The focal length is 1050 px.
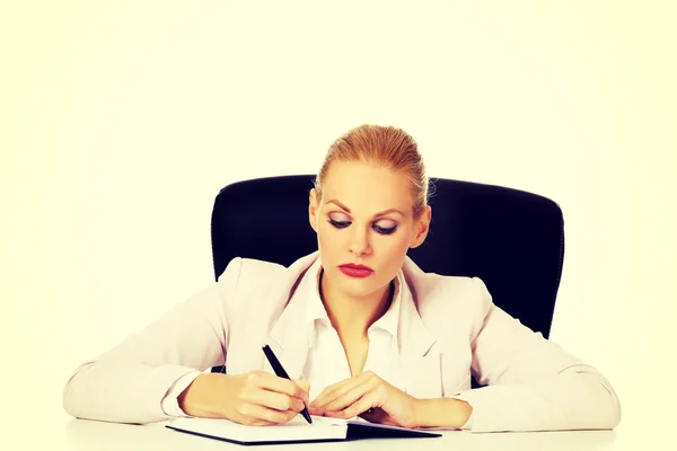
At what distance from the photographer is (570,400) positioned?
257 centimetres

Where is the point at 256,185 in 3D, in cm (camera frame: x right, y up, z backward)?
(-26, 13, -334)

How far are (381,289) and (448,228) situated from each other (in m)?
0.46

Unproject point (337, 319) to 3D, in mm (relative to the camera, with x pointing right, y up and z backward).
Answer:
(-2, -263, -2934)

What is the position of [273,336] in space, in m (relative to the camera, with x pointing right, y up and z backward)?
(-0.18, -0.31, -2.90)

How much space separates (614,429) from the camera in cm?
266

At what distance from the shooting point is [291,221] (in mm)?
3295

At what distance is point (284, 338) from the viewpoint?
2.90 m

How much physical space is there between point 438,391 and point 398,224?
49 cm

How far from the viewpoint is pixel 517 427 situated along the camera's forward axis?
2.50m

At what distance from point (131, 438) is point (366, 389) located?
53cm

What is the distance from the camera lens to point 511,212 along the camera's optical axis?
330cm

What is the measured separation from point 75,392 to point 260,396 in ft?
1.81

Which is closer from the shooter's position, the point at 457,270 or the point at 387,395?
the point at 387,395

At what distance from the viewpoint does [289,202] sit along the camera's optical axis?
331 centimetres

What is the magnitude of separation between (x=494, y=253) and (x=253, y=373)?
1209mm

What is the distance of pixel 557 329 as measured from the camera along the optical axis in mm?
4707

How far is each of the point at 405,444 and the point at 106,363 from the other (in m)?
0.82

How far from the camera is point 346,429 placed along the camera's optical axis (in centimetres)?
222

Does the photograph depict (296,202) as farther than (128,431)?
Yes

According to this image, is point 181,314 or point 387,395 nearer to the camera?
point 387,395
